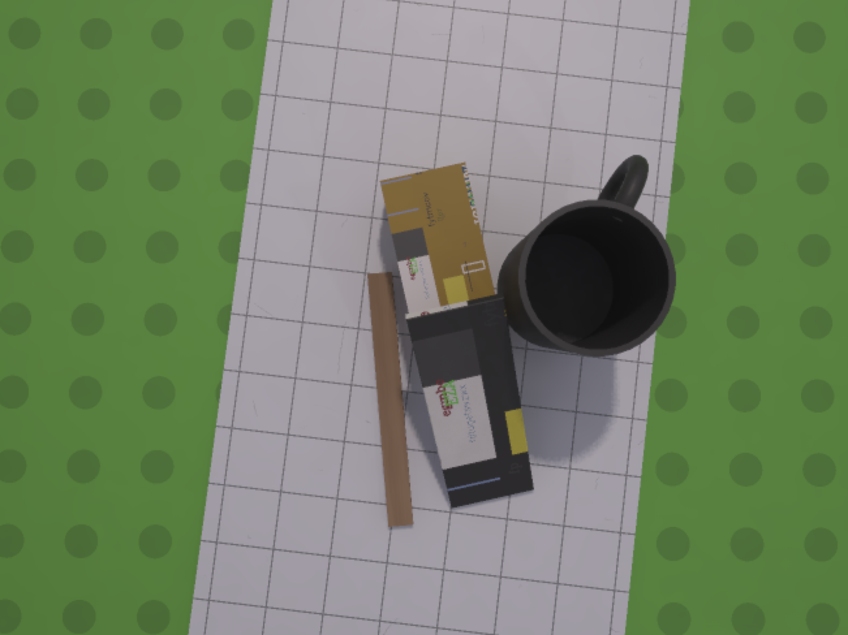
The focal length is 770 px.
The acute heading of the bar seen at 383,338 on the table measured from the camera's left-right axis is 85 degrees.
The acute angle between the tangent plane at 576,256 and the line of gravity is 90 degrees.
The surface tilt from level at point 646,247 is 90 degrees.
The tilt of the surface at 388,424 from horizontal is 0 degrees.
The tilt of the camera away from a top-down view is 1 degree.
